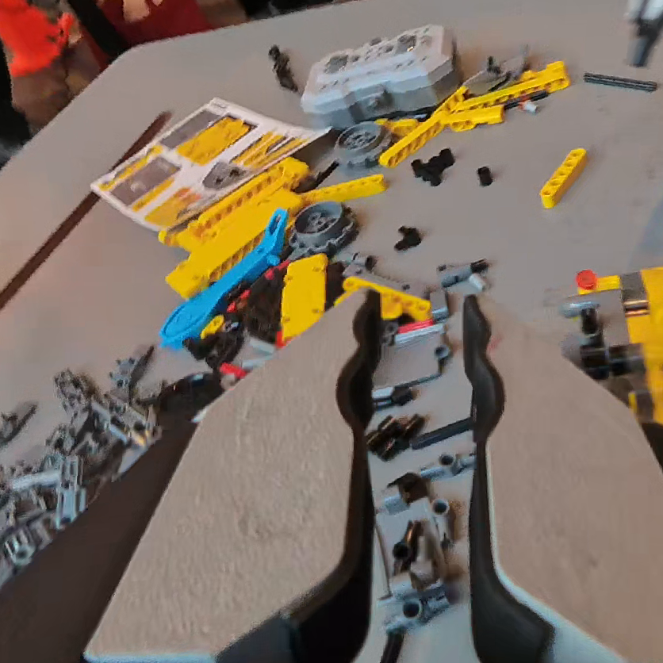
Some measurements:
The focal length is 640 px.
- How far is the surface at (80, 324) from me, looking through this camera in metres? No need to be exact.
- Roughly 0.42 meters.
- How far does the surface at (243, 409) lie from the point of view of this shot in metres? No need to be exact.
- Roughly 0.10 meters.
- Less than 0.36 meters between the lens and the surface at (519, 4)? Reply YES or NO.
- NO.
- Is it more than 1 meter from the camera to the surface at (154, 155)? Reply YES or NO.
- NO.
- Compare the depth of the surface at (13, 533) and the surface at (617, 358); which is closer to the camera?
- The surface at (617, 358).
- what depth is the surface at (595, 88) at
Measure in metres. No need to be exact.
- Roughly 0.37 meters.
- Estimate, in the real 3D scene, the distance from the surface at (617, 358) to the surface at (13, 533). Measure in metres. No need to be exact.
- Roughly 0.27 meters.
